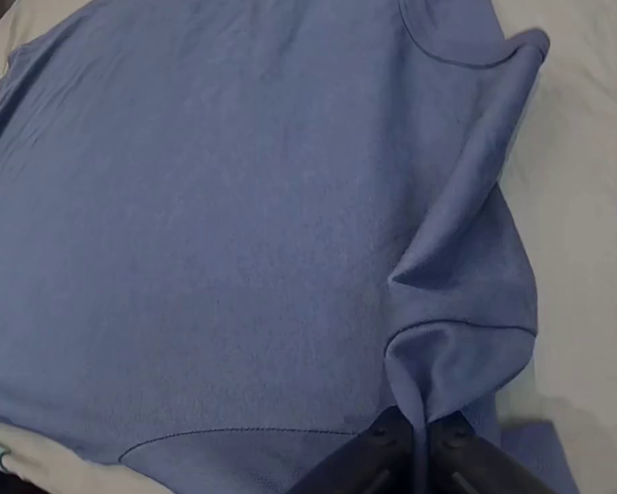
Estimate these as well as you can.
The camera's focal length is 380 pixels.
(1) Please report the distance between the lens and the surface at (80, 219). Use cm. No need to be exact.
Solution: About 24 centimeters.
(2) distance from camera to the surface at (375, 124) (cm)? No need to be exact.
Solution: Close to 18 centimeters.
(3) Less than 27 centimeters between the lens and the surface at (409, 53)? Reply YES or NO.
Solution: YES
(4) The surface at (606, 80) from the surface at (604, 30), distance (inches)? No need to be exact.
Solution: Somewhere around 2 inches.
